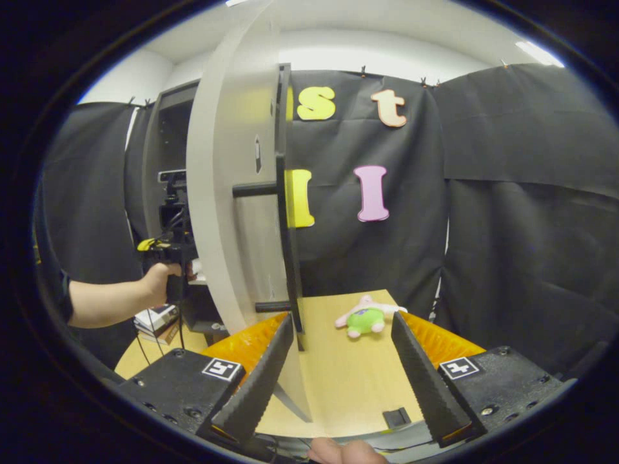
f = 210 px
Input: between the surface at (362, 188) and the surface at (340, 388) which is further from camera
(a) the surface at (340, 388) (b) the surface at (362, 188)
Output: b
Input: Can you tell how far the surface at (206, 323) is from the camera?
(a) 100.1 cm (b) 55.8 cm (c) 179.5 cm
Output: b
Input: Does the surface at (483, 310) lie beyond 40 cm of the camera?
(a) No (b) Yes
Output: b
Input: Need depth of the surface at (440, 185) from the camera.
(a) 93.6 cm (b) 218.0 cm (c) 142.8 cm
Output: a
Input: Which one is more distant from the lens: the surface at (220, 269) or the surface at (479, 192)?
(a) the surface at (220, 269) (b) the surface at (479, 192)
Output: b
Input: Say how far the surface at (440, 185) is from the surface at (206, 323).
(a) 128.6 cm (b) 238.5 cm
Output: a
